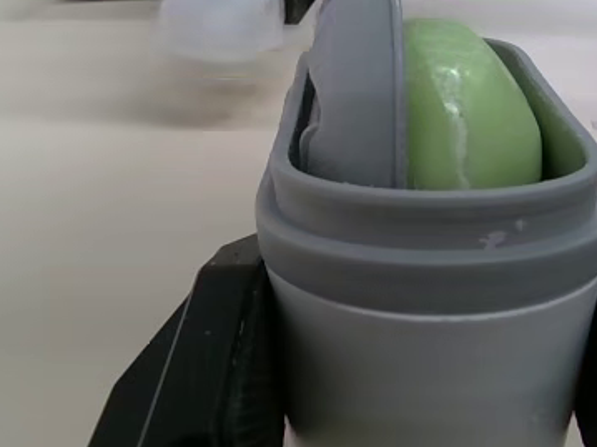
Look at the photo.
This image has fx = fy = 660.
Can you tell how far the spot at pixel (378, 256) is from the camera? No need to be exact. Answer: 64 millimetres
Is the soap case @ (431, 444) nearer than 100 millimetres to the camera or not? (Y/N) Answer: Y
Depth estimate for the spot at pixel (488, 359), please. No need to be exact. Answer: 67 millimetres
